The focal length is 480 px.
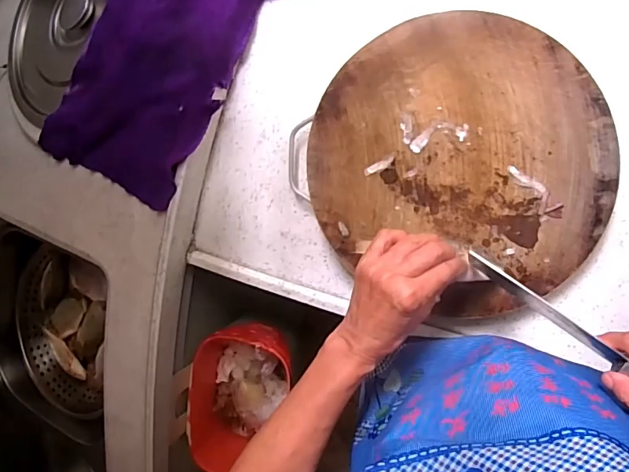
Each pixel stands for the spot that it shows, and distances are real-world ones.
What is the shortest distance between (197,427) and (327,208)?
1.486 ft

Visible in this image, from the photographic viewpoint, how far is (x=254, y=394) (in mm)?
775

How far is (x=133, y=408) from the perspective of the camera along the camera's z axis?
61.2 centimetres

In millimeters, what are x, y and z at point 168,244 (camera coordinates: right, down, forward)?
(-176, 7, 562)

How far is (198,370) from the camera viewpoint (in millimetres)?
712

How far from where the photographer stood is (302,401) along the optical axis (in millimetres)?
397

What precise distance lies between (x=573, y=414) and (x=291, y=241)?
0.38 m

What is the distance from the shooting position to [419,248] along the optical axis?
38.9 centimetres

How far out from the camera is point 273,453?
376 mm

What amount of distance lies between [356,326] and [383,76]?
0.26m

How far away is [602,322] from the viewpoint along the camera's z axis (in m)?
0.46

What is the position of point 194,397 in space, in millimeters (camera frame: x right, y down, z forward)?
(-200, 246, 723)

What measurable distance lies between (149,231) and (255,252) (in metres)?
0.14

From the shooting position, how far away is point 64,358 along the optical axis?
0.85 meters

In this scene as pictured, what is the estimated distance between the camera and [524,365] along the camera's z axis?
344 millimetres

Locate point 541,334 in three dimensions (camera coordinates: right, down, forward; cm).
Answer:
(25.3, 11.1, 49.3)
